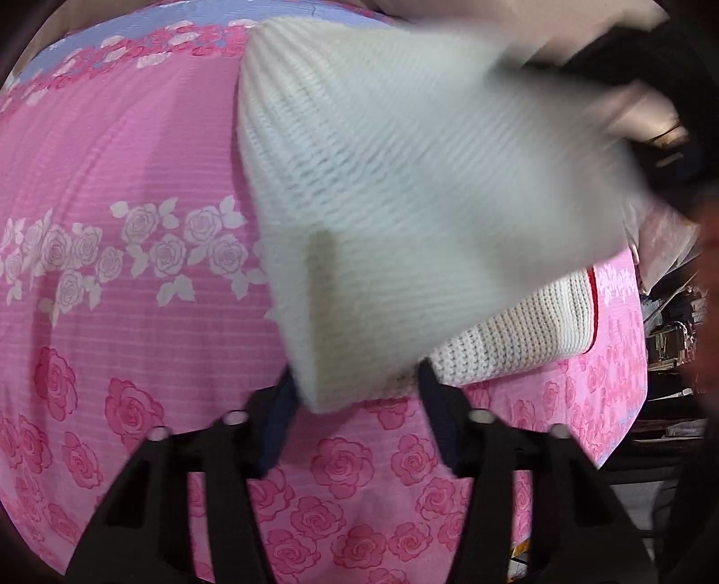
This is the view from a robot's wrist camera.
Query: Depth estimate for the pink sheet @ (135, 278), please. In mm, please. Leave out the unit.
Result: 109
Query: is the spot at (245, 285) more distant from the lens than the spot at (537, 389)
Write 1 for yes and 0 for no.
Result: 0
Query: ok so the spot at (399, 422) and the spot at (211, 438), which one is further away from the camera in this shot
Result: spot at (399, 422)
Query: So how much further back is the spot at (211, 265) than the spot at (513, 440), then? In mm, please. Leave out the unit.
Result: 63
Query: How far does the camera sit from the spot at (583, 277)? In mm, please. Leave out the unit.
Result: 192
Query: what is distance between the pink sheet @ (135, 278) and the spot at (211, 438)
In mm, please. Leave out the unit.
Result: 98
